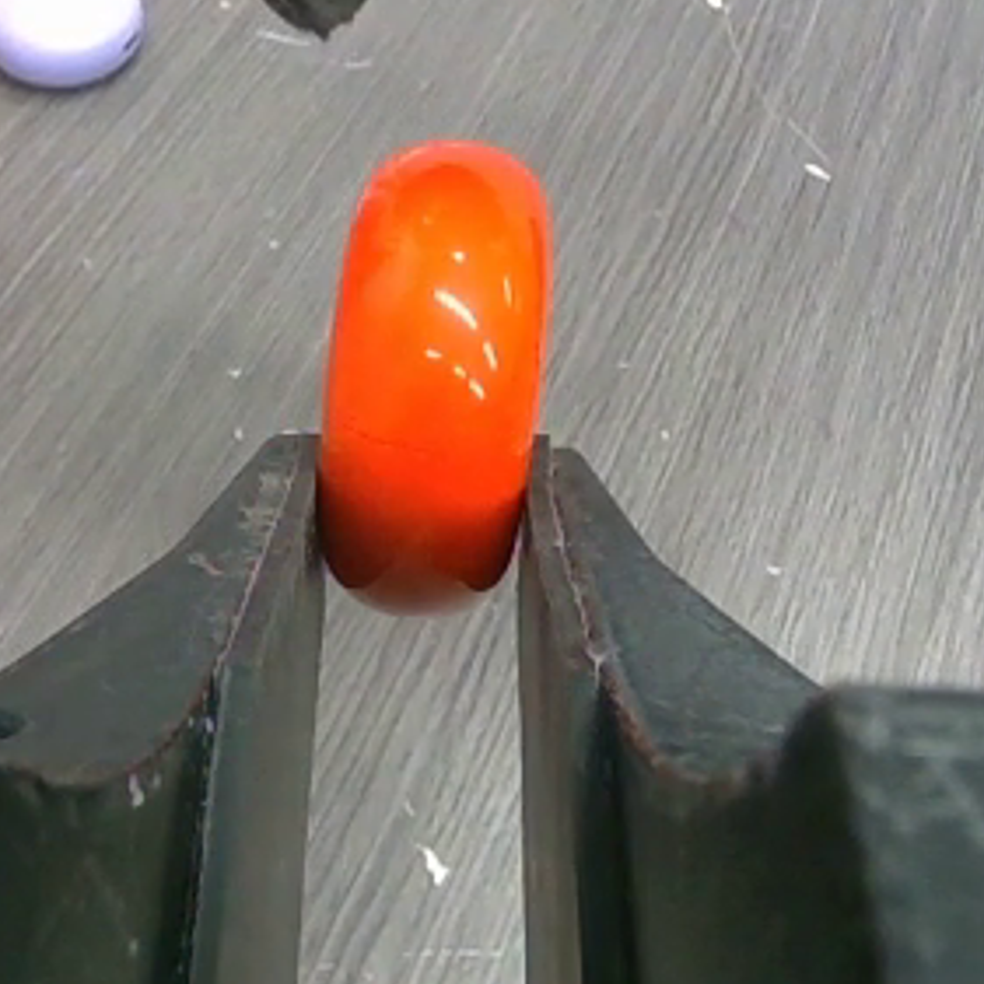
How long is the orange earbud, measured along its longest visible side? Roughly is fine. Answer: 5 cm
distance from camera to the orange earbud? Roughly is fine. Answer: 12 cm
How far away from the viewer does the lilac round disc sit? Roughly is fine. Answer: 41 cm
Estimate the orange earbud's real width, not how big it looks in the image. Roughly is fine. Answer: 2 cm
